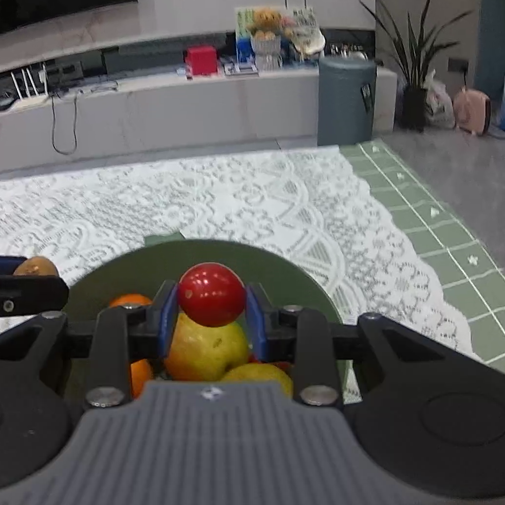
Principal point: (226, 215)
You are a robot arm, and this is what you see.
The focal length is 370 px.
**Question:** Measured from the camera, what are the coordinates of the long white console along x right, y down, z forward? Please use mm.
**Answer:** -198, -417, 1576

